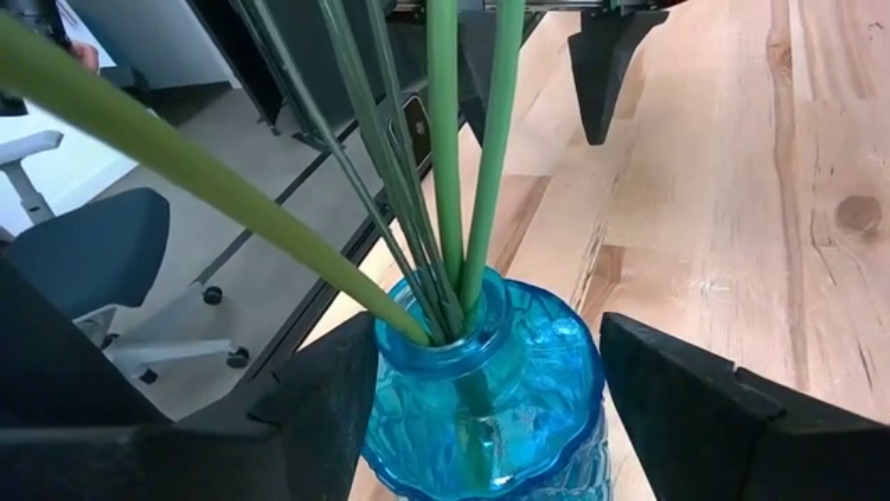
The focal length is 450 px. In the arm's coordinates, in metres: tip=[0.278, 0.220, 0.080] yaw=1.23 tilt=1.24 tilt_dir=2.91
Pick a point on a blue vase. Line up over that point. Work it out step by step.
Blue vase: at (487, 425)
Spot straight below the gripper: (497, 327)
Offset right in the picture ≈ -0.005 m
Offset up in the picture ≈ -0.022 m
Picture right, in the arm's axes = (cos(yaw), sin(yaw)) = (cos(1.23), sin(1.23)) = (0.334, 0.942)
Picture up, in the arm's axes = (-sin(yaw), cos(yaw)) = (-0.942, 0.334)
Move = offset right × picture right + offset up × picture up = -0.005 × (0.334, 0.942) + (-0.022) × (-0.942, 0.334) = (0.019, -0.012) m
Goal = tip + move = (0.278, 0.220) + (0.019, -0.012) = (0.297, 0.208) m
Length of the move = √(0.019² + (-0.012)²) = 0.022 m
Lined up before the move (within 0.02 m)? 0.022 ≥ 0.02, so no
